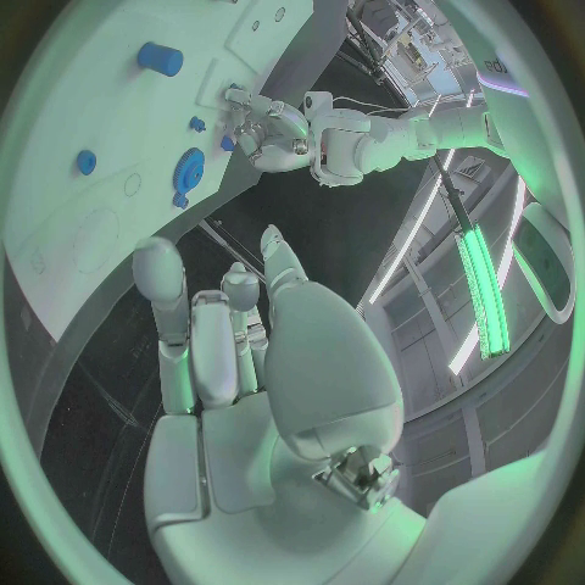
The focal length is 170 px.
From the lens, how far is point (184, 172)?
0.181m

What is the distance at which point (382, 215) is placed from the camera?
3.717 ft

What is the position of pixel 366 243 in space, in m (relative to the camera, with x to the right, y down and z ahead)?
(0.628, -0.312, 1.190)

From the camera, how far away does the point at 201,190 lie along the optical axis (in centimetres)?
28.8

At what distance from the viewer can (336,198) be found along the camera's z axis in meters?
1.063

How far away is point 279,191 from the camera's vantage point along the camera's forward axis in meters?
1.000

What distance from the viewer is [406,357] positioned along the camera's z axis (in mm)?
2163

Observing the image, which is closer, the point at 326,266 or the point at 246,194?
the point at 246,194

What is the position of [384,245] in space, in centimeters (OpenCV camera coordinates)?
(81.7, -31.4, 121.3)

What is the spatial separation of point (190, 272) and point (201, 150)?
0.610 metres

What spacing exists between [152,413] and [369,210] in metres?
1.612

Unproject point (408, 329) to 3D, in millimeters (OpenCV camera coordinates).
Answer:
(2027, 497, 2263)

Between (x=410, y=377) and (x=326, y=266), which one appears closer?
(x=326, y=266)

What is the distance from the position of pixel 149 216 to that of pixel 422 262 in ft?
11.455

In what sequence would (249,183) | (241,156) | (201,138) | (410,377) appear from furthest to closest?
(410,377) > (249,183) > (241,156) > (201,138)

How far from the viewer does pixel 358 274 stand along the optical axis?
1.274 m

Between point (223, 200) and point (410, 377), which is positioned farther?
point (410, 377)

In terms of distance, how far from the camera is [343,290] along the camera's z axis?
130.9 centimetres

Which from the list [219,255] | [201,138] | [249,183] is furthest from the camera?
[219,255]

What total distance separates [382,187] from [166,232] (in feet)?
4.565

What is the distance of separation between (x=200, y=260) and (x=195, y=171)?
0.627 meters

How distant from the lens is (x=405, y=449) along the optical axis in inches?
48.88

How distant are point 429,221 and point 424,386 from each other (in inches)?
102.40
